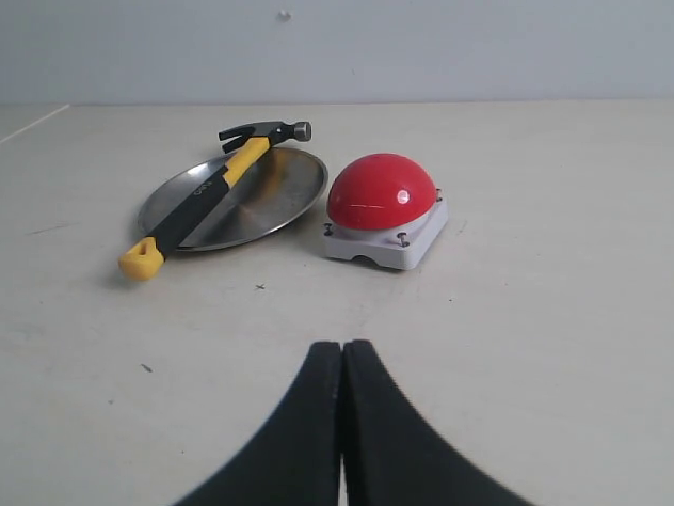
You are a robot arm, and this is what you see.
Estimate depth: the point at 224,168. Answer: Roughly 54.4 cm
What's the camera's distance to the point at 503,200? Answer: Roughly 48.5 cm
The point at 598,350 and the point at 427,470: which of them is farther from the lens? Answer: The point at 598,350
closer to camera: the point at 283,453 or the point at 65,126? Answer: The point at 283,453
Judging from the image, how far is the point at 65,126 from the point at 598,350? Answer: Roughly 89.4 cm
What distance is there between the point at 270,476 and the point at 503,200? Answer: Roughly 45.4 cm
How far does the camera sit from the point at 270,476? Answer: Roughly 6.8 cm
